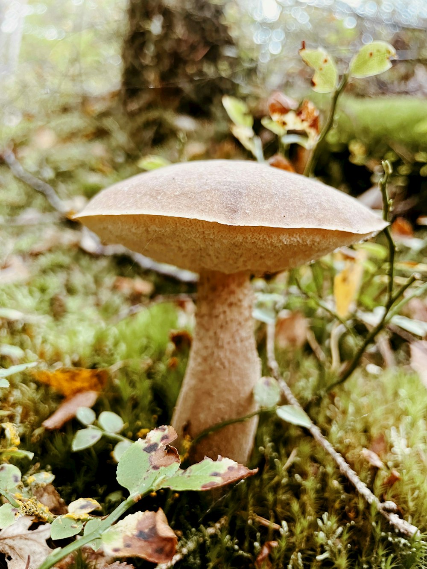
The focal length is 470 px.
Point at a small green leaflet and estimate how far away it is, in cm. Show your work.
Pixel: (209, 474)
Endpoints: (162, 485), (257, 469)
Apparent size = √((257 − 162)² + (485 − 469)²) = 96 px
Physical size ≈ 2.2 cm
Depth = focal length × physical size / apparent size = 470 × 2.2 / 96 = 10.8 cm
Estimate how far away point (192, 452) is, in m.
0.17
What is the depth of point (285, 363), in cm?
22.0
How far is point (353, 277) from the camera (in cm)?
19.3
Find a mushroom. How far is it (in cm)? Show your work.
Pixel: (225, 260)
Endpoints: (213, 458), (232, 162)
Apparent size = √((232 − 213)² + (458 − 162)²) = 297 px
Physical size ≈ 8.7 cm
Depth = focal length × physical size / apparent size = 470 × 8.7 / 297 = 13.8 cm
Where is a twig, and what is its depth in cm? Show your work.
Pixel: (333, 453)
Endpoints: (268, 325), (410, 536)
Apparent size = √((410 − 268)² + (536 − 325)²) = 254 px
Physical size ≈ 8.5 cm
Depth = focal length × physical size / apparent size = 470 × 8.5 / 254 = 15.7 cm
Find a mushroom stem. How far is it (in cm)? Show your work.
Pixel: (220, 369)
Endpoints: (214, 458), (226, 275)
Apparent size = √((226 − 214)² + (458 − 275)²) = 183 px
Physical size ≈ 6.5 cm
Depth = focal length × physical size / apparent size = 470 × 6.5 / 183 = 16.7 cm
